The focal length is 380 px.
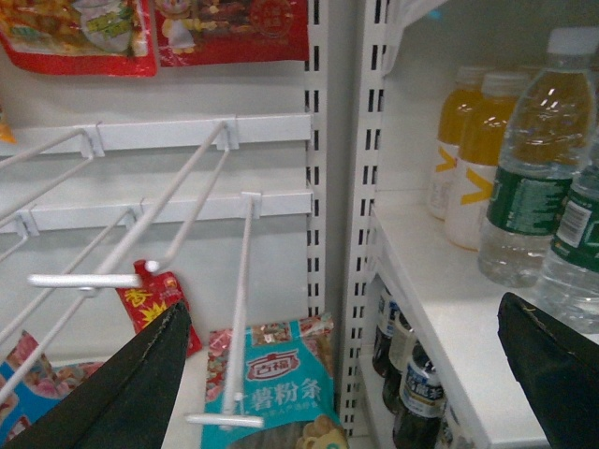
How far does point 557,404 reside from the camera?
0.081m

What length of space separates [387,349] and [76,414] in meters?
0.570

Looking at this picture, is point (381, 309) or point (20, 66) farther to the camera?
point (381, 309)

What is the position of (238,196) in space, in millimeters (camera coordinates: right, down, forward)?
(-88, -46, 479)

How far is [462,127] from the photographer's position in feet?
1.384

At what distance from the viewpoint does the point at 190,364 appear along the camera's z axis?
0.596 m

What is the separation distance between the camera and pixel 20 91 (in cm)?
40.6

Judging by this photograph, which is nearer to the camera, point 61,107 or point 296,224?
point 61,107

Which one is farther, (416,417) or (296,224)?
(296,224)

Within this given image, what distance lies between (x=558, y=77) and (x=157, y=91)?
38.7 cm

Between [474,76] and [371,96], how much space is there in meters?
0.119

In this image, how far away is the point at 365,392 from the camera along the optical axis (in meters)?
0.630

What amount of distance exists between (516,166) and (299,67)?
0.857 feet

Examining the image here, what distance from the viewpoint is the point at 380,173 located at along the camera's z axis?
0.518m

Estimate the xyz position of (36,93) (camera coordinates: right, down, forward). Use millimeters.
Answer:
(-293, -153, 408)

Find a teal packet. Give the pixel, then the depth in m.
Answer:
[277,383], 0.510 m

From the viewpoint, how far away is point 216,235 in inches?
20.86

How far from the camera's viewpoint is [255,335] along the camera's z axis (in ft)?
1.989
